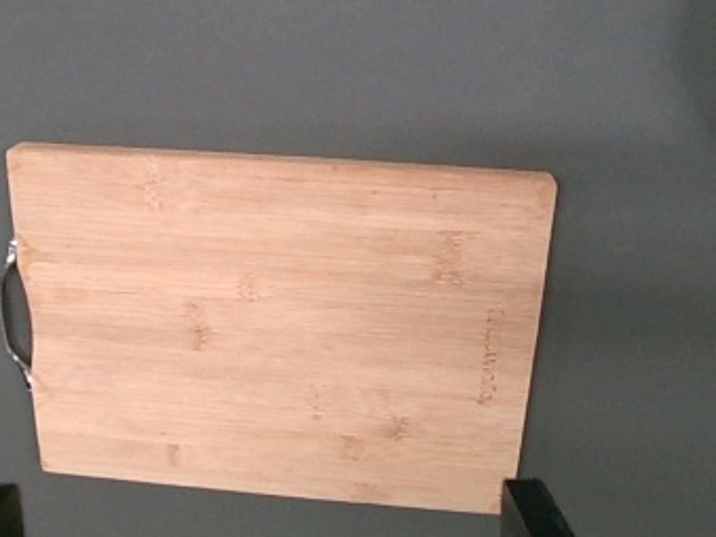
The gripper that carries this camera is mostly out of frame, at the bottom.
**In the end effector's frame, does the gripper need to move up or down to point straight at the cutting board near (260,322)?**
Down

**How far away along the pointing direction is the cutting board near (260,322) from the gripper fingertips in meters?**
Approximately 0.356 m

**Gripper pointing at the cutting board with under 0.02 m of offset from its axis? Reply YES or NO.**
NO

